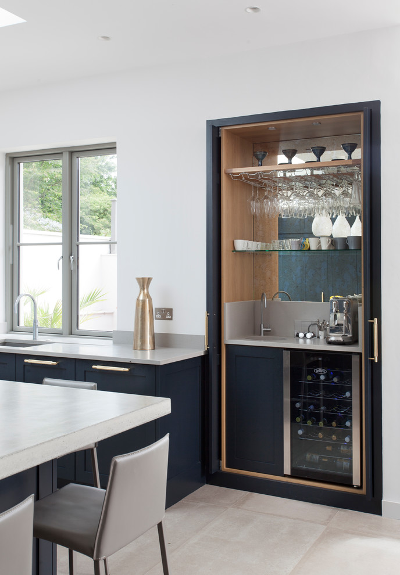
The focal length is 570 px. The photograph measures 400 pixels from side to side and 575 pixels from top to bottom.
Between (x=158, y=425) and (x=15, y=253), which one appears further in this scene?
(x=15, y=253)

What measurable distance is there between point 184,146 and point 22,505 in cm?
303

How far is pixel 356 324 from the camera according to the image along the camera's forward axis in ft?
12.0

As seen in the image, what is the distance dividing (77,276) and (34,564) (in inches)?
118

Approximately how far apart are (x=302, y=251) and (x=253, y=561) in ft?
6.25

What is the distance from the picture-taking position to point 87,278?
470 centimetres

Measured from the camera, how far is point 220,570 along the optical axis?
8.86 ft

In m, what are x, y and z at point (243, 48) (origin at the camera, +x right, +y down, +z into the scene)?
(0.29, -1.57, 3.73)

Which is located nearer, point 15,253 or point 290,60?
point 290,60

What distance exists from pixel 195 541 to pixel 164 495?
48.4 inches

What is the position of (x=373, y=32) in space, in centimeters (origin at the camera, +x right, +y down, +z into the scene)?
(104, -153, 341)

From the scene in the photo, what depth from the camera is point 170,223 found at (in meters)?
4.04

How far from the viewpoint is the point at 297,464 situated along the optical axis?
3.60 meters

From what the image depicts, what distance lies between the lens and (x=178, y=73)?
4000 millimetres

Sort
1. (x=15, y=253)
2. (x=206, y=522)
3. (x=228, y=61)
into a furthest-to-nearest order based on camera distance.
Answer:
(x=15, y=253)
(x=228, y=61)
(x=206, y=522)

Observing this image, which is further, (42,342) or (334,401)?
(42,342)

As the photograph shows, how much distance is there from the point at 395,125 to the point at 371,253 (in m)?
0.76

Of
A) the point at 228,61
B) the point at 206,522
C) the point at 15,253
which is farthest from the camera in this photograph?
the point at 15,253

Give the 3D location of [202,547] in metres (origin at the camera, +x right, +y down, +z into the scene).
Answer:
(0.01, 1.34, 2.93)

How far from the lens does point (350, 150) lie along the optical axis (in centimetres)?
363

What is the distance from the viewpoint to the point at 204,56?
12.7 feet

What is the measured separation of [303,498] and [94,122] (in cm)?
305

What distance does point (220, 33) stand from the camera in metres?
3.50
